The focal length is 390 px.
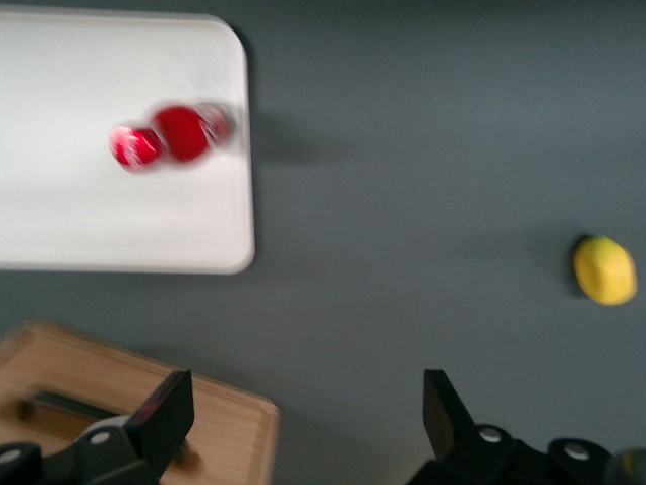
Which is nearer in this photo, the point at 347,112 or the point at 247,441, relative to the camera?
the point at 347,112

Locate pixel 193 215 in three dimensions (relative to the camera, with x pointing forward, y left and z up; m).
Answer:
(0.449, 0.147, 0.031)

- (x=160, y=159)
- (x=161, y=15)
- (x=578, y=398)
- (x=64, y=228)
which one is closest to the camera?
(x=160, y=159)

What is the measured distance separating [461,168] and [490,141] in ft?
0.135

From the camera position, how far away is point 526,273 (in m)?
0.484

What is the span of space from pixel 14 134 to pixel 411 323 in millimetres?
501

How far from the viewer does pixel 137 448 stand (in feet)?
0.352

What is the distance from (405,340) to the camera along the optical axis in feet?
1.700

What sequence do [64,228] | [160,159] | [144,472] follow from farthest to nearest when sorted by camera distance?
[64,228], [160,159], [144,472]

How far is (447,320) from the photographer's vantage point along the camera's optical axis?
1.667 feet

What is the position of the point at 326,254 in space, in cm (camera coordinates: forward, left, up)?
(47.1, -0.4, -1.5)

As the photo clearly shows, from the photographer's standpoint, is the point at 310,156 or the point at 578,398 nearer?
the point at 310,156

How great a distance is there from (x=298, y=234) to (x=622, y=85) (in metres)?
0.381

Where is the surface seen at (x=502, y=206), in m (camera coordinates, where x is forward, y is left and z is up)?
(0.451, -0.208, 0.041)

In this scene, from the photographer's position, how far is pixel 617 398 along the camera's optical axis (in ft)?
1.844

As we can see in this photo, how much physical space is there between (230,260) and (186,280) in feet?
0.208

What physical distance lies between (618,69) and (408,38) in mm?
223

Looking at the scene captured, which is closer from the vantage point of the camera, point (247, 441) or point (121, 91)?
point (121, 91)

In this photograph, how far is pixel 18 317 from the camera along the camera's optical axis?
19.65 inches

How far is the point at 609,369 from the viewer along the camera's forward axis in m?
0.543

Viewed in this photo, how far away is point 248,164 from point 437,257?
0.248m

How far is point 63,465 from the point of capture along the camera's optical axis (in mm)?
94

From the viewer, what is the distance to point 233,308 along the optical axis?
0.497m
